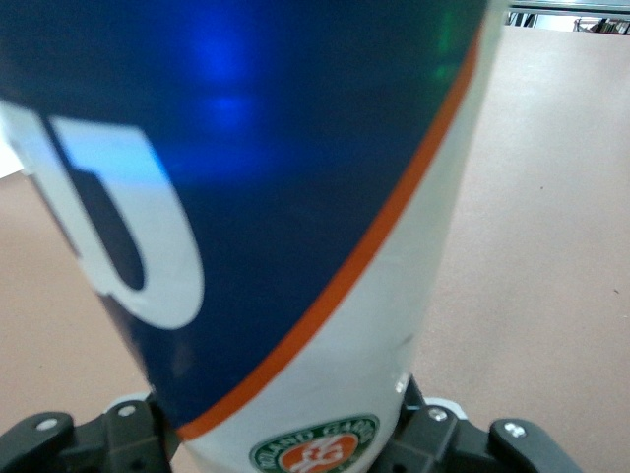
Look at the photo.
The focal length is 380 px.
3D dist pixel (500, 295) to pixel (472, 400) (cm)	9
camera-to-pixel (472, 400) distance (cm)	21
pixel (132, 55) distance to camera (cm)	4
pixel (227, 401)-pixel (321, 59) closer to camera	pixel (321, 59)
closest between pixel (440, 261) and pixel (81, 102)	pixel (81, 102)
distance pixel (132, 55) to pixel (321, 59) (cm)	2
